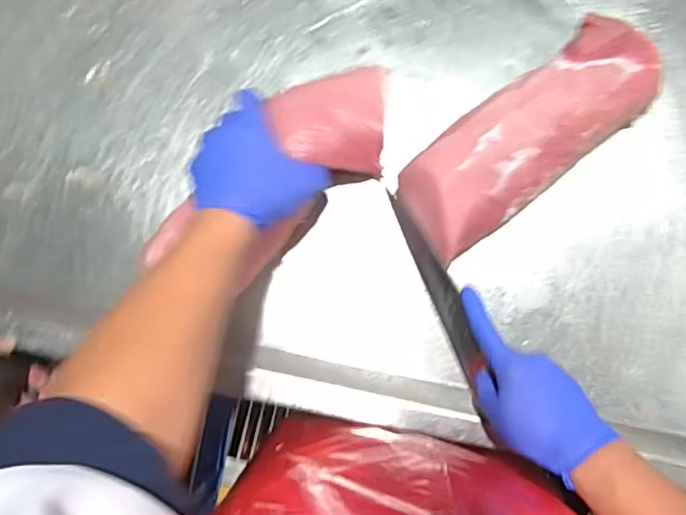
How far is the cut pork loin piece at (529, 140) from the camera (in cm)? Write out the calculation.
Edge pixels: (417, 224), (650, 39)
True size: about 29.5 cm
Size in pixels = sqrt((650 - 417)^2 + (224 - 39)^2) = 298 px
Focal length: about 560 px
Distance = focal length * true size / size in pixels = 560 * 29.5 / 298 = 55.4 cm
